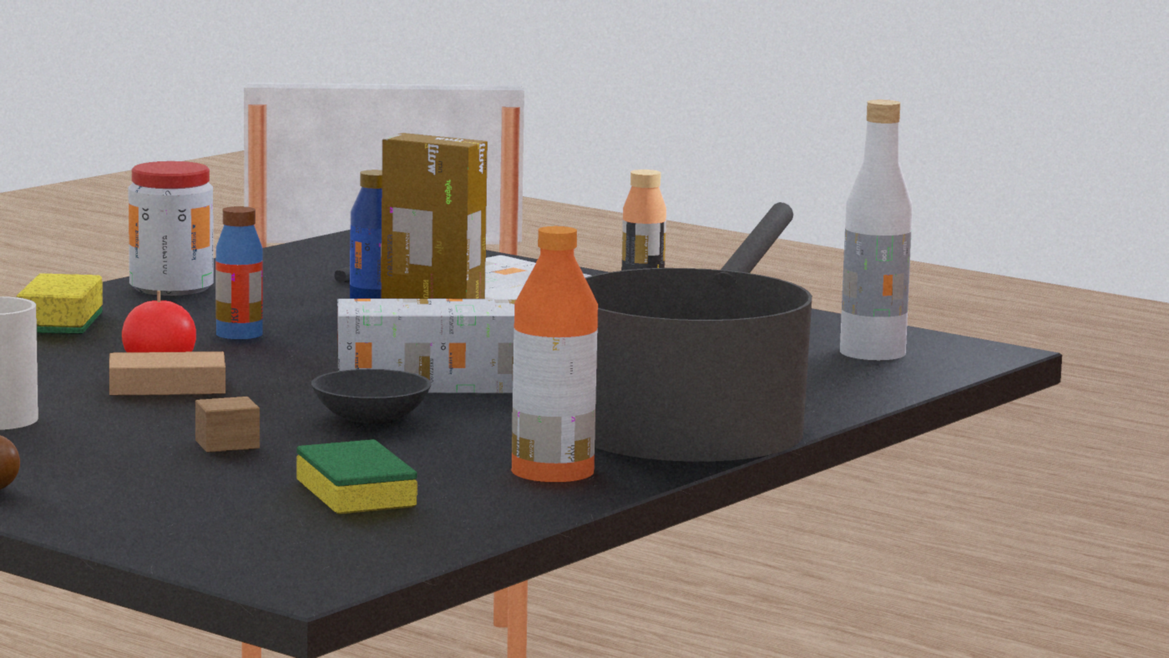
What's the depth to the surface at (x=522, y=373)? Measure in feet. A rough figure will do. 8
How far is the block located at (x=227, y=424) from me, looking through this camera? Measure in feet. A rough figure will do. 8
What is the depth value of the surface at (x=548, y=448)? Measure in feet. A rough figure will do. 8
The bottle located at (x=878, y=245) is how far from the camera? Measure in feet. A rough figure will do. 9
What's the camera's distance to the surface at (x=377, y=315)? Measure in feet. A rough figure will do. 9
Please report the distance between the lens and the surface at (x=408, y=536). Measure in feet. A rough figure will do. 7
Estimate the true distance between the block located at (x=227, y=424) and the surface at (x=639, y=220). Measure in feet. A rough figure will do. 2
